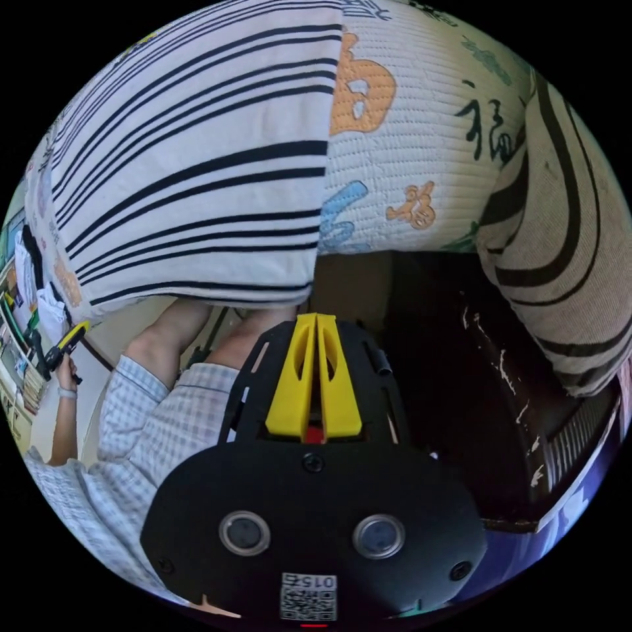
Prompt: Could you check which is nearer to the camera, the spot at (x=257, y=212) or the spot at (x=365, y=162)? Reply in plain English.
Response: Of the spot at (x=257, y=212) and the spot at (x=365, y=162), the lower depth value goes to the spot at (x=365, y=162).

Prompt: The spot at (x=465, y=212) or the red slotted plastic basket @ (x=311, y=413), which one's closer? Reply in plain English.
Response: I can't answer that: there isn't a red slotted plastic basket in the photo.

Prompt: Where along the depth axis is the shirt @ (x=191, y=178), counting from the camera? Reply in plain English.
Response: The shirt @ (x=191, y=178) lies at roughly 11.9cm from the camera.

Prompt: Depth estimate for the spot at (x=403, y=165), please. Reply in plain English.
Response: The spot at (x=403, y=165) sits 12.2cm from the camera.

